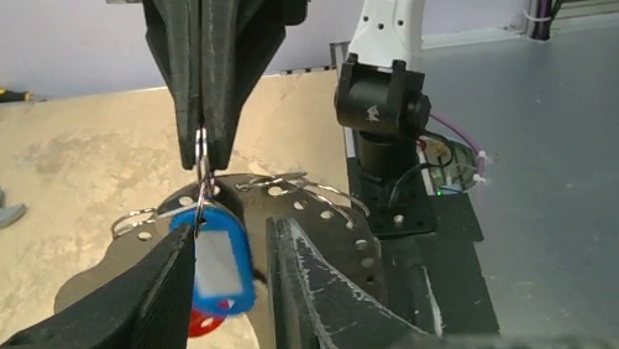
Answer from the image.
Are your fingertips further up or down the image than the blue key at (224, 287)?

up

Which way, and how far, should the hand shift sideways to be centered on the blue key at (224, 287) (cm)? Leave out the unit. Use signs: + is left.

+0.4

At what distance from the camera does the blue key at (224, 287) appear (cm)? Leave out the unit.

14.5

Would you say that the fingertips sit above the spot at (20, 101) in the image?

no

